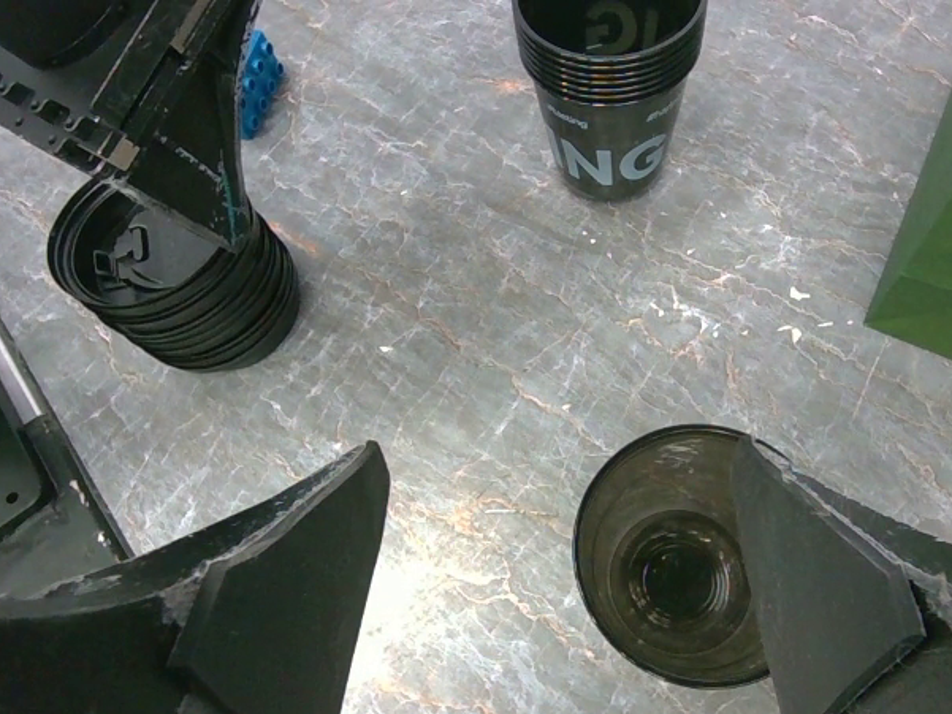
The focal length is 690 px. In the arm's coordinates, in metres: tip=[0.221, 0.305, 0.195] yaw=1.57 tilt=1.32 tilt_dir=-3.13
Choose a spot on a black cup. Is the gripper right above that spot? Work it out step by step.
Black cup: pixel (604, 91)
Where the gripper would land: (575, 546)
Offset right in the picture ≈ 0.015 m
Offset up in the picture ≈ 0.200 m
Picture right, in the arm's axes = (cos(yaw), sin(yaw)) = (cos(1.57), sin(1.57)) = (0.001, 1.000)
Picture up, in the arm's axes = (-sin(yaw), cos(yaw)) = (-1.000, 0.001)
Move = offset right × picture right + offset up × picture up = 0.015 × (0.001, 1.000) + 0.200 × (-1.000, 0.001) = (-0.200, 0.015) m
Goal = tip + move = (0.221, 0.305) + (-0.200, 0.015) = (0.021, 0.320) m
Distance to move = √((-0.200)² + 0.015²) = 0.201 m
Lined up (within 0.02 m)? 0.201 ≥ 0.02, so no
